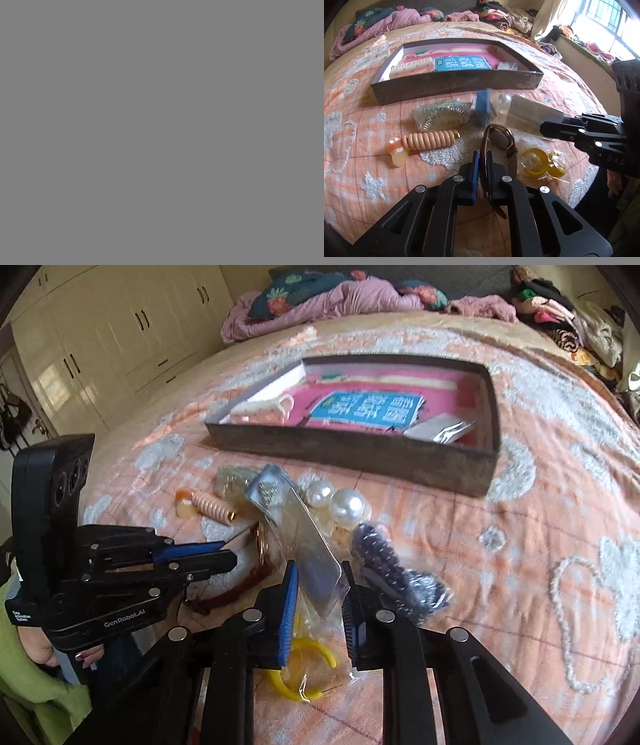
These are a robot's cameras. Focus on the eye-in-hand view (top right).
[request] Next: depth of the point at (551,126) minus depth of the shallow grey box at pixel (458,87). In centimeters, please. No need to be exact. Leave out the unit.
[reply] -5
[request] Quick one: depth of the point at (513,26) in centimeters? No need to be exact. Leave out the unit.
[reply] 123
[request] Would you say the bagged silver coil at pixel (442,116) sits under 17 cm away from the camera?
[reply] Yes.
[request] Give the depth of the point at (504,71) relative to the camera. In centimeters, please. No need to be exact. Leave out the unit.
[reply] 17
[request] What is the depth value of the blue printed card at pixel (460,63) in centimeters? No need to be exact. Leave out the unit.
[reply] 23
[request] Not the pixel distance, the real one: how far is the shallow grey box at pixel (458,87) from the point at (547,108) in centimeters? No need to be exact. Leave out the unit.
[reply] 13
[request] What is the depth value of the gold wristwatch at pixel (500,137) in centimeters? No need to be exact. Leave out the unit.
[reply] 14
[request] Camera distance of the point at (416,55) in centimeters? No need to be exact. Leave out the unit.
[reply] 25
